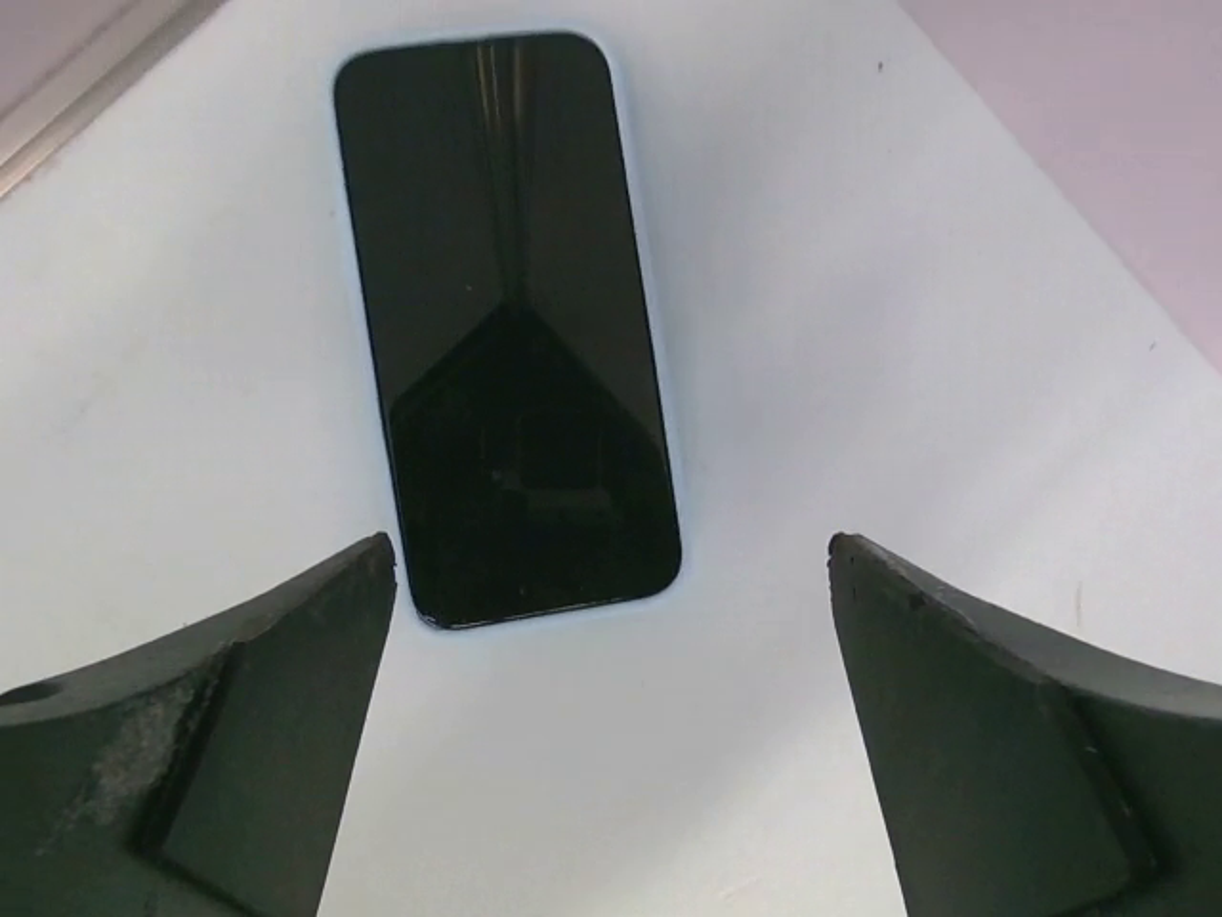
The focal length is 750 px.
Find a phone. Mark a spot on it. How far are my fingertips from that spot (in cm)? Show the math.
Where the fingertips would meet: at (608, 553), depth ≈ 14.9 cm
Phone: at (485, 176), depth ≈ 19.0 cm
Forward = object depth - fingertip depth = 19.0 - 14.9 = 4.1 cm
Right of the fingertips ≈ -3.2 cm
Down from the fingertips ≈ -9.1 cm
Straight-line distance = √(forward² + right² + down²) = √(4.1² + (-3.2)² + (-9.1)²) = 10.5 cm
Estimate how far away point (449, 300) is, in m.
0.190
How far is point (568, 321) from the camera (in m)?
0.193
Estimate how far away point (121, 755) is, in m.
0.069
